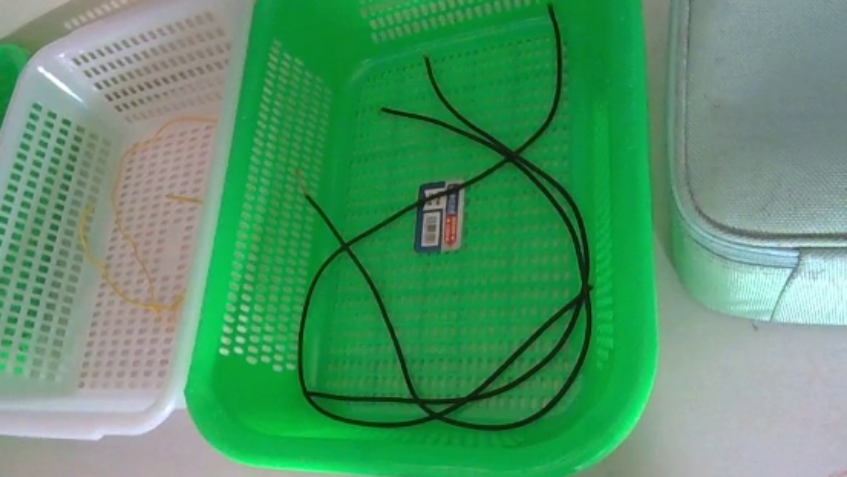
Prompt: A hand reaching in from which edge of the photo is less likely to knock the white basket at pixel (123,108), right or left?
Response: right

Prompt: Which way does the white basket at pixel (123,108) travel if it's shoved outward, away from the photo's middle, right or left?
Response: left

